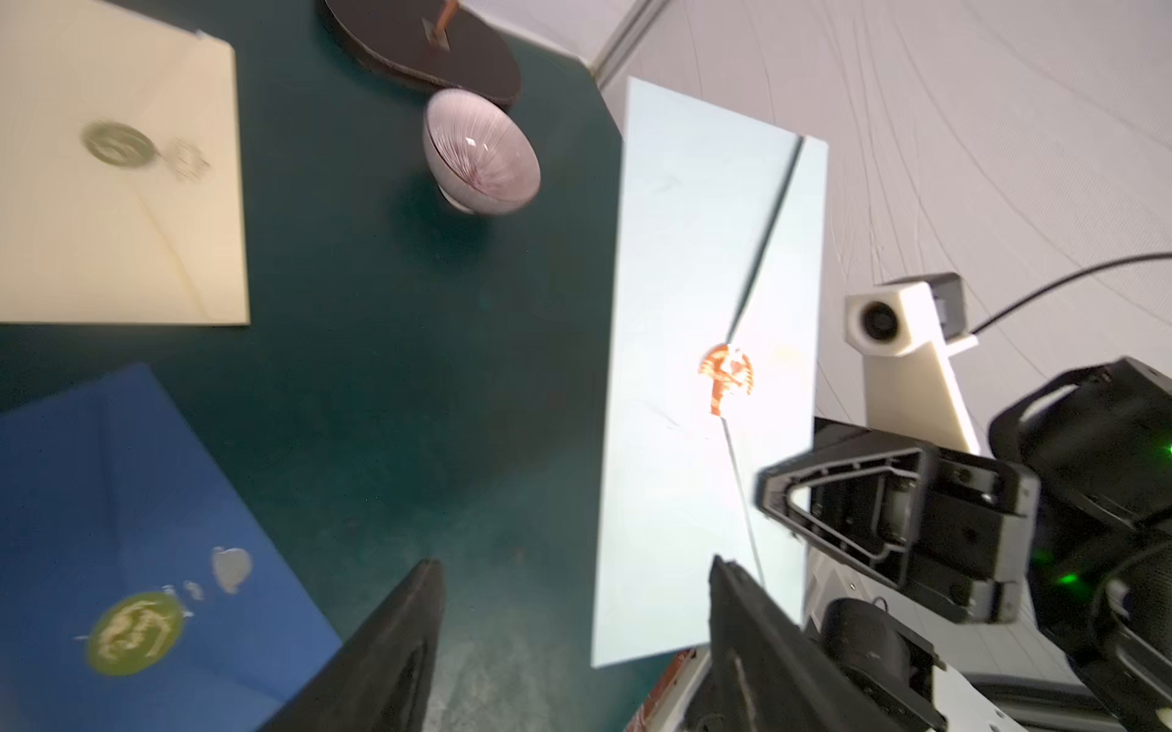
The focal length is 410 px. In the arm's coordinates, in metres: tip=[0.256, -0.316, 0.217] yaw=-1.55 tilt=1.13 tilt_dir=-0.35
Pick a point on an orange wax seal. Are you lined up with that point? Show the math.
Orange wax seal: pixel (726, 377)
Where the gripper would land if lowered straight down: (363, 601)
Error right in the image ~ 0.070 m
Error up in the image ~ 0.071 m
Image right, in the arm's axes = (cos(yaw), sin(yaw)) = (cos(-1.55), sin(-1.55)) = (0.021, -1.000)
Image up, in the arm's axes = (-sin(yaw), cos(yaw)) = (1.000, 0.021)
Move = error right * image right + error up * image up = 0.070 * (0.021, -1.000) + 0.071 * (1.000, 0.021) = (0.072, -0.069) m
Target = tip + move = (0.256, -0.316) + (0.072, -0.069) = (0.328, -0.385) m
Distance to move = sqrt(0.072**2 + (-0.069)**2) = 0.100 m
Lined up (within 0.02 m)? 0.100 >= 0.02, so no
